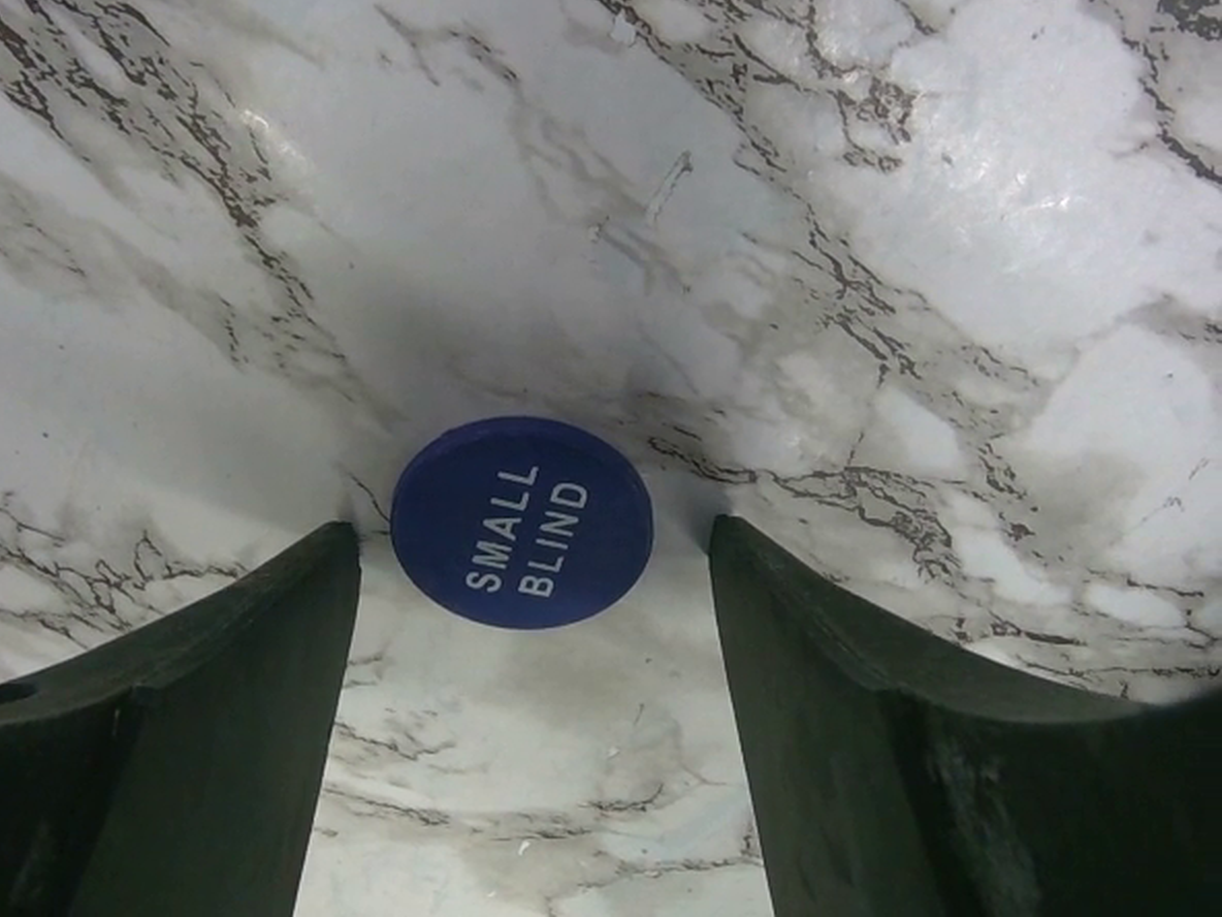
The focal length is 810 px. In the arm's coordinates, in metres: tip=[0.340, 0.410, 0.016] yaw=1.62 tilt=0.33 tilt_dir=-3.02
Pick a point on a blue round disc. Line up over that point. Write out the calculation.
Blue round disc: at (523, 519)
Spot straight below the gripper: (533, 532)
Offset right in the picture ≈ -0.001 m
Offset up in the picture ≈ 0.006 m
Picture right, in the arm's axes = (cos(yaw), sin(yaw)) = (cos(1.62), sin(1.62)) = (-0.049, 0.999)
Picture up, in the arm's axes = (-sin(yaw), cos(yaw)) = (-0.999, -0.049)
Move = offset right · picture right + offset up · picture up = -0.001 · (-0.049, 0.999) + 0.006 · (-0.999, -0.049) = (-0.006, -0.001) m
New position = tip + move = (0.340, 0.410) + (-0.006, -0.001) = (0.334, 0.409) m
Distance to move = √((-0.006)² + (-0.001)²) = 0.006 m
Already lined up (within 0.02 m)? 0.006 < 0.02, so yes
